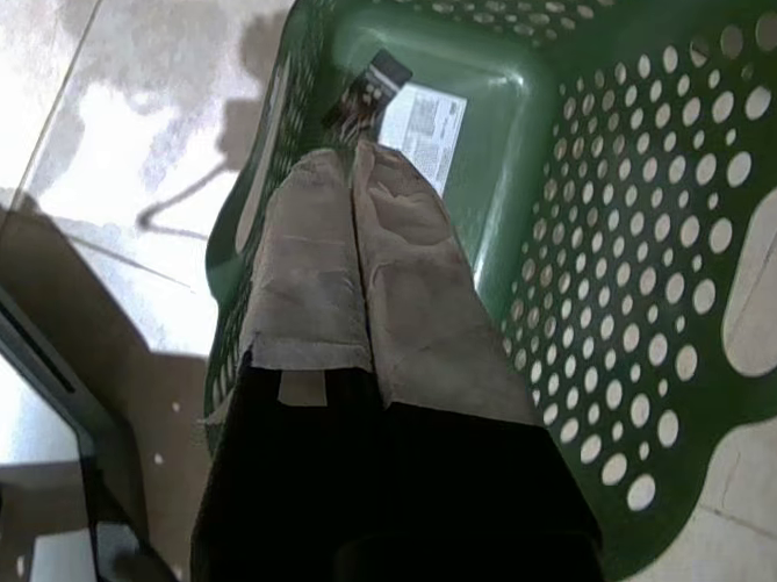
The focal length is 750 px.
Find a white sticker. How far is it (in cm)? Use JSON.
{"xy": [425, 112], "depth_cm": 70.8}
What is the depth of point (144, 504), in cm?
69.9
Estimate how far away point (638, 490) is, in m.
0.473
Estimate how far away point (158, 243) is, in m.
0.701
